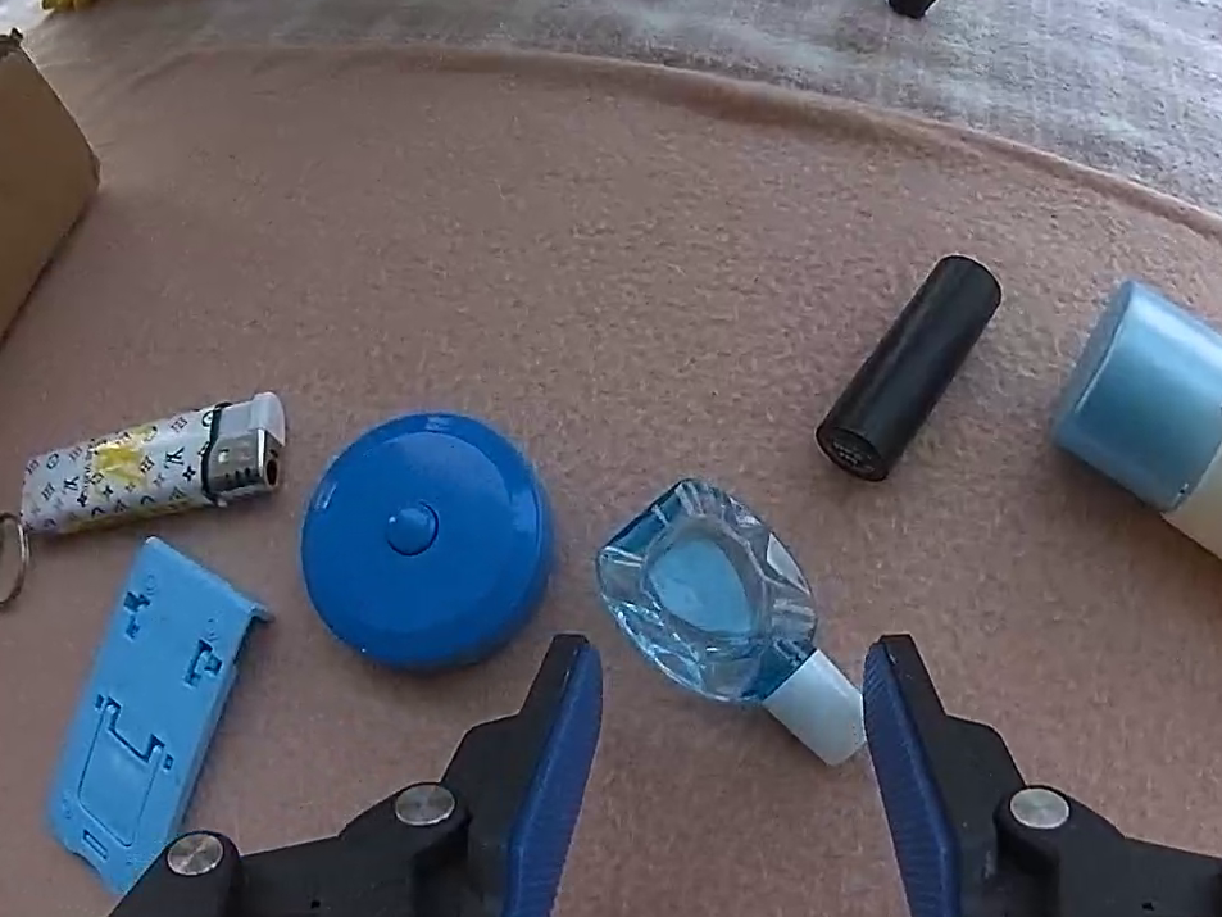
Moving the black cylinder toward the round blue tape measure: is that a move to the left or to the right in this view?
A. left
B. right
A. left

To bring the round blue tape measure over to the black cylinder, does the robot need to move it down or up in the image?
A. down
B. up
B. up

